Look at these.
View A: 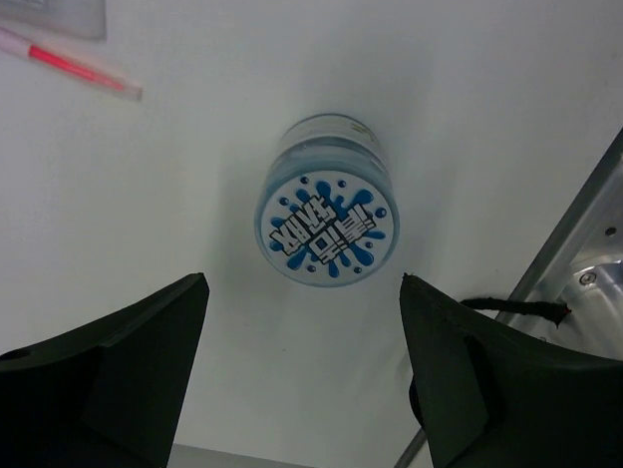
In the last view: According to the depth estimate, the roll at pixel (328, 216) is 16.6 centimetres from the camera.
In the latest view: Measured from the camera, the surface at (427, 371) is 11.5 centimetres away.
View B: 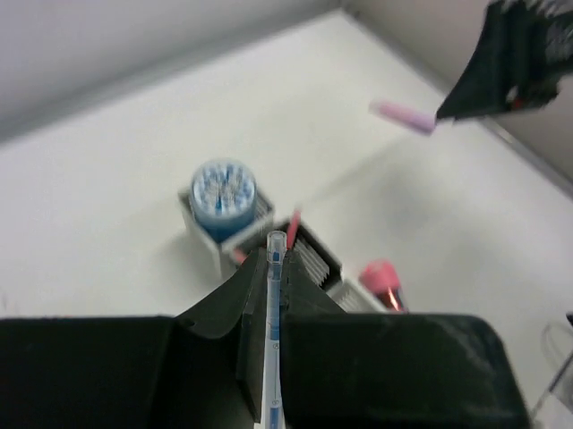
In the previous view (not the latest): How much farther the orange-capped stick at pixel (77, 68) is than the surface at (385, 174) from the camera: 2.9 centimetres.
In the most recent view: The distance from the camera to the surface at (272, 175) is 52.4 centimetres.
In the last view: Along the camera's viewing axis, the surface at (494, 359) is 3.1 centimetres out.
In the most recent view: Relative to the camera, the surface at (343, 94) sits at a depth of 63.0 centimetres.
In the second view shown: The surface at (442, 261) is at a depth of 49.5 centimetres.
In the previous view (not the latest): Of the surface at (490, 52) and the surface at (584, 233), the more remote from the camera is the surface at (584, 233).
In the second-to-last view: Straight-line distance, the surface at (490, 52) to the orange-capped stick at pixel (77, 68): 21.1 centimetres.
